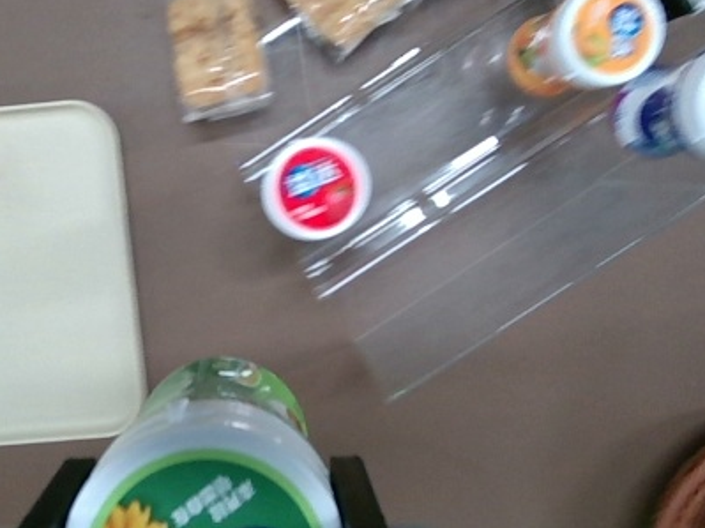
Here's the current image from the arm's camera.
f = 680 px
1. Which direction, right or left, would a robot push the white lid at (317, 181) to get it to the tray at (30, 248)?
Left
2. If the fingers spread to 13 cm, is the white lid at (317, 181) too wide for them? (yes/no)
No
3. What depth direction, closer to the camera or farther from it, takes the tray at (30, 248) to the white lid at (317, 181)?
Closer
